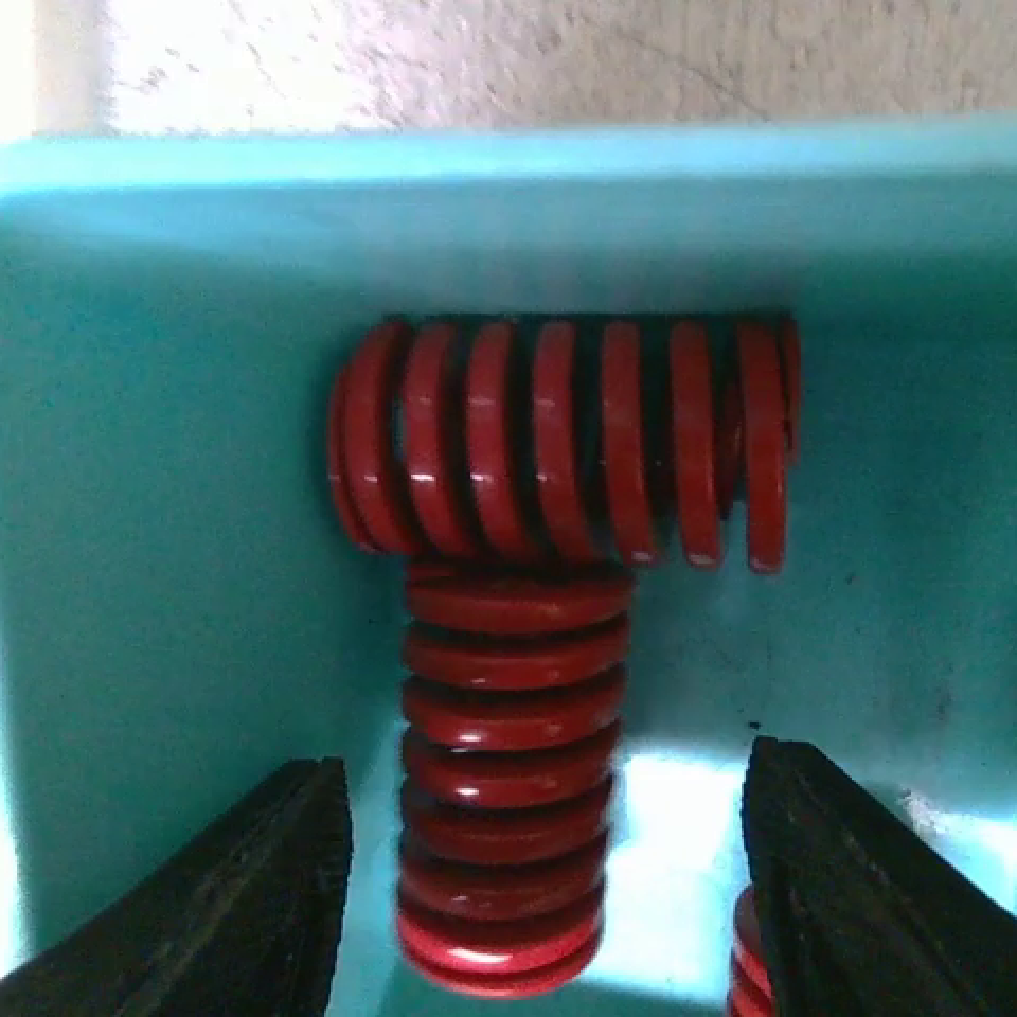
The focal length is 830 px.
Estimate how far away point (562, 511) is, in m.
0.10
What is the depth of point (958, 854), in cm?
11.4
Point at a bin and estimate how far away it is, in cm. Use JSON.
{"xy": [979, 626], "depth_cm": 10.9}
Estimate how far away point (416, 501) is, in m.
0.10
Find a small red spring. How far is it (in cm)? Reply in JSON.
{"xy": [467, 456], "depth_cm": 10.1}
